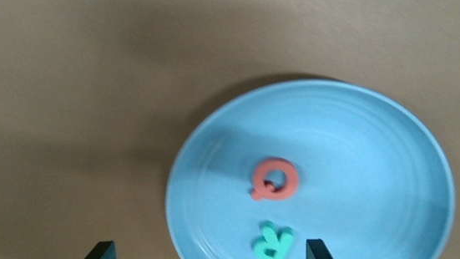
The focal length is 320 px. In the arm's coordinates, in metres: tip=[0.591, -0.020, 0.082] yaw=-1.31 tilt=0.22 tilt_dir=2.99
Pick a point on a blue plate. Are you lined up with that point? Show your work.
Blue plate: pixel (375, 194)
Going straight down, the gripper lands at: (226, 174)
Offset right in the image: about 0.109 m
Offset up in the image: about -0.015 m
Image right, in the arm's axes = (cos(yaw), sin(yaw)) = (cos(-1.31), sin(-1.31)) = (0.258, -0.966)
Image up, in the arm's axes = (-sin(yaw), cos(yaw)) = (0.966, 0.258)
Move = offset right * image right + offset up * image up = 0.109 * (0.258, -0.966) + (-0.015) * (0.966, 0.258) = (0.014, -0.109) m
New position = tip + move = (0.591, -0.020) + (0.014, -0.109) = (0.605, -0.129) m
Length of the move = sqrt(0.014^2 + (-0.109)^2) = 0.110 m
Lined up (within 0.02 m)? 0.110 >= 0.02, so no
